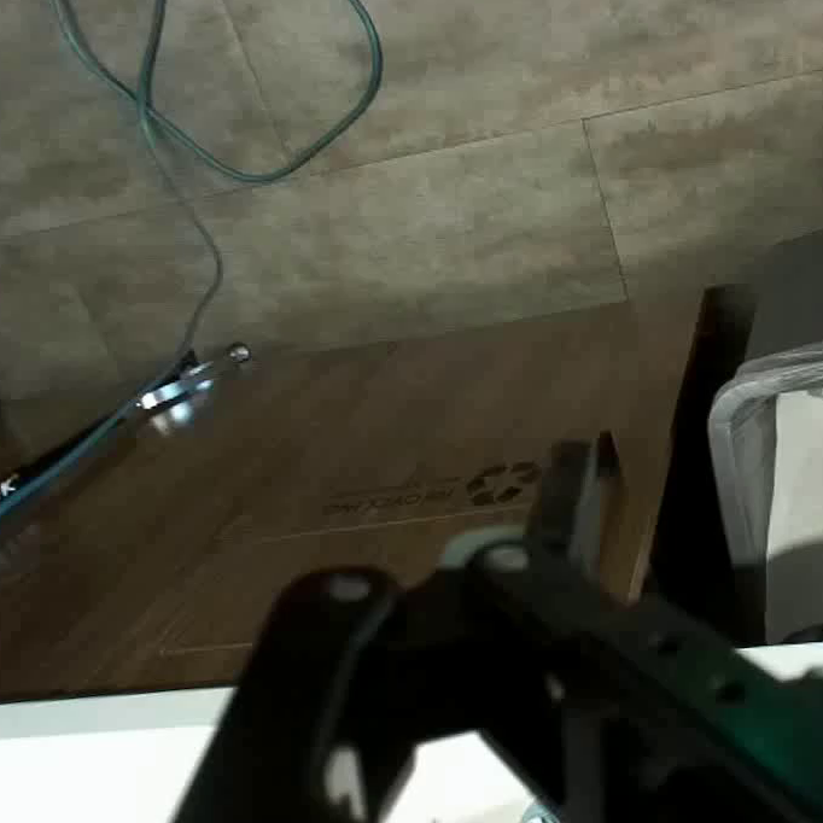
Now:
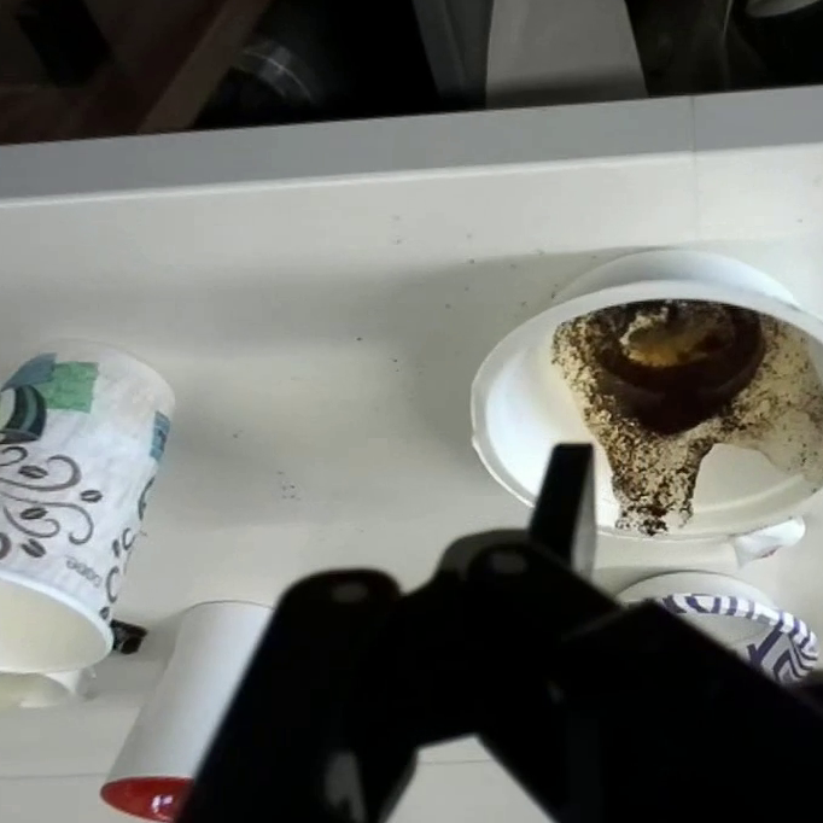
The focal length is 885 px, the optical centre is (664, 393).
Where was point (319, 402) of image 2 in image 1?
out of view
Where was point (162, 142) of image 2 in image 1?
hidden
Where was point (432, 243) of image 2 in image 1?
hidden
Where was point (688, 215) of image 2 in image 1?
out of view
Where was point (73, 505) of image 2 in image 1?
out of view
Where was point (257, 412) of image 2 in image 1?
out of view
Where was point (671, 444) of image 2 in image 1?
out of view
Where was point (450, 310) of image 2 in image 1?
hidden
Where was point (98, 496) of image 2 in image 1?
out of view
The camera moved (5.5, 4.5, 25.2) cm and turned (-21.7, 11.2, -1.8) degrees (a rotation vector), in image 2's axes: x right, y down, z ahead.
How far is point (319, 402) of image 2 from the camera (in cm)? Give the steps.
Match in image 1: out of view, so can't triangulate
Estimated depth ≈ 40.2 cm
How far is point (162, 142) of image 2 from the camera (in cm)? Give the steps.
Match in image 1: hidden, so can't triangulate
Estimated depth ≈ 33.1 cm
